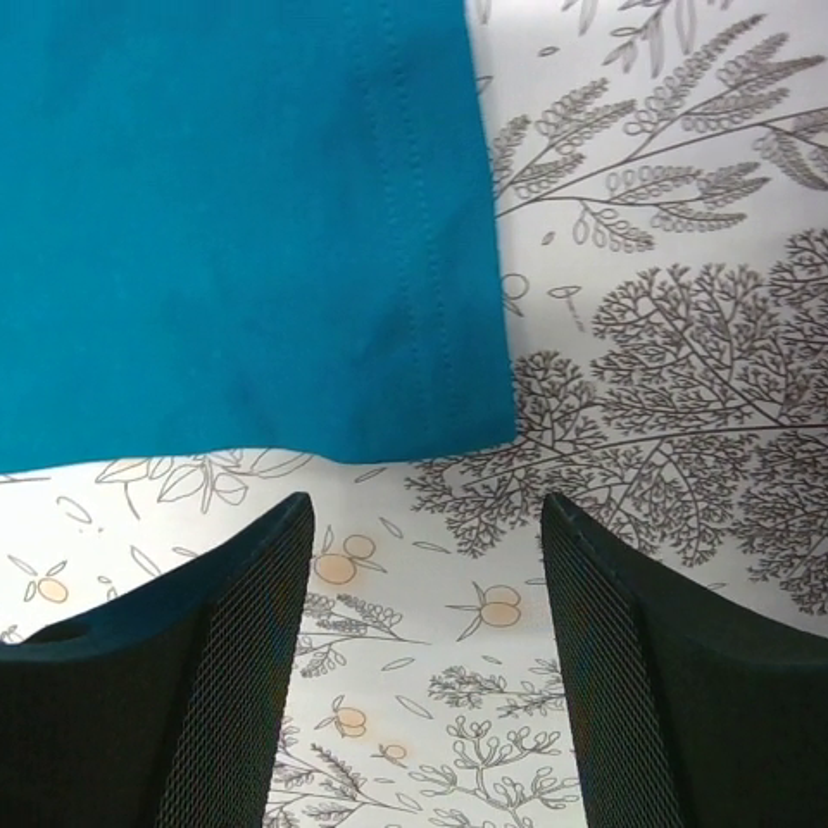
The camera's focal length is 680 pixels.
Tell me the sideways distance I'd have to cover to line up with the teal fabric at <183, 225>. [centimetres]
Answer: It comes to 5.3 centimeters left.
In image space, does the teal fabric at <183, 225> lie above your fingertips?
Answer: Yes.
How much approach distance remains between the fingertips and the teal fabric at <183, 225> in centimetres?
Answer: Roughly 4.6 centimeters.
